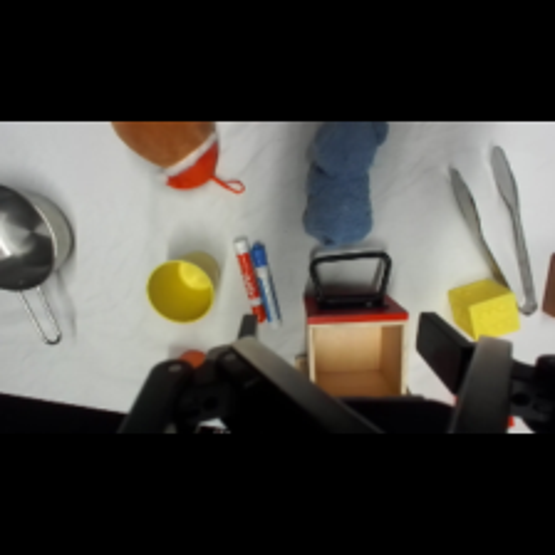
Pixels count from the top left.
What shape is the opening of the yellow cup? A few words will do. Round, like a circle
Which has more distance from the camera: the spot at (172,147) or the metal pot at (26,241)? metal pot
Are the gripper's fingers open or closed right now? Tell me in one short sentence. The gripper is open.
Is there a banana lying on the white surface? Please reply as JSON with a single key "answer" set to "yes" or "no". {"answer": "no"}
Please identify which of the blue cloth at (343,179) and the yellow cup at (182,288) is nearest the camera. blue cloth
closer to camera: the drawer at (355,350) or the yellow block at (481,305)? yellow block
